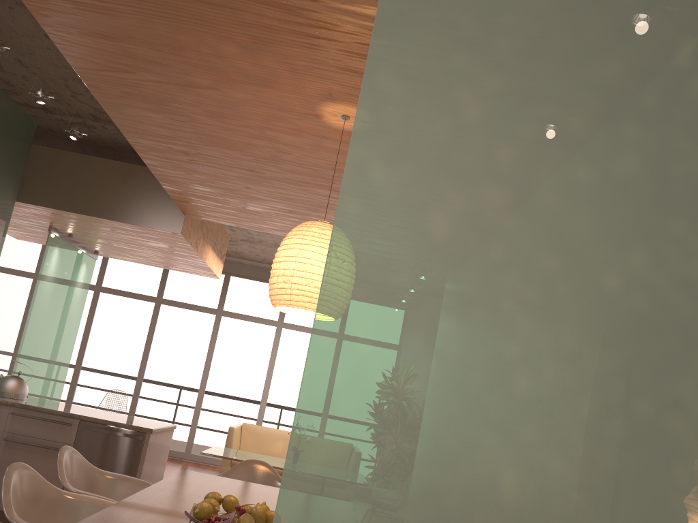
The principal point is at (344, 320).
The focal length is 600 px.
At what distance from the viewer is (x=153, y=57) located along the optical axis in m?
2.84

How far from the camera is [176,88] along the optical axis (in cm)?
311

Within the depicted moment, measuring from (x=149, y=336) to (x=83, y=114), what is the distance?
511 centimetres

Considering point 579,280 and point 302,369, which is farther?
point 302,369

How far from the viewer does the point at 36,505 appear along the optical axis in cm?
264

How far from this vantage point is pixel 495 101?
0.65ft

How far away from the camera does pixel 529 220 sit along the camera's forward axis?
0.19m

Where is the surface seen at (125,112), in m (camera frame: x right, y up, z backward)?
(-1.29, 1.22, -3.52)

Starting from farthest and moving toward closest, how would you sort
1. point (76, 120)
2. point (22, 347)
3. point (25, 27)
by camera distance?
point (22, 347), point (76, 120), point (25, 27)

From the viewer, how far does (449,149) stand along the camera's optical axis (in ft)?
0.64

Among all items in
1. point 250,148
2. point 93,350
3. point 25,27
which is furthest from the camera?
point 93,350

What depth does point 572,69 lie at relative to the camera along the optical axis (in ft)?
0.66

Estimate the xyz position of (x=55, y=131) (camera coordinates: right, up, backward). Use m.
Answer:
(-2.79, 1.82, -5.81)

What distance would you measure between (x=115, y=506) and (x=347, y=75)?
2055mm

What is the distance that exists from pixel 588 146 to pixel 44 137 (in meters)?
6.82

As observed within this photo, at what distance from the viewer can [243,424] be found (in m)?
8.54

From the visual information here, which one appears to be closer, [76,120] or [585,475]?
[585,475]

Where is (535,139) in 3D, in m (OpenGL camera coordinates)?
(0.06, 0.06, -0.20)

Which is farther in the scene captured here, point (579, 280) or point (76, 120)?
point (76, 120)

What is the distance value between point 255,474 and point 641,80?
430 cm

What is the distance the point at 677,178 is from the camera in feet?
0.65

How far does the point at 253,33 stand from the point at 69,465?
7.85 feet

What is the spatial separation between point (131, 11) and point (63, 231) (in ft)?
15.2
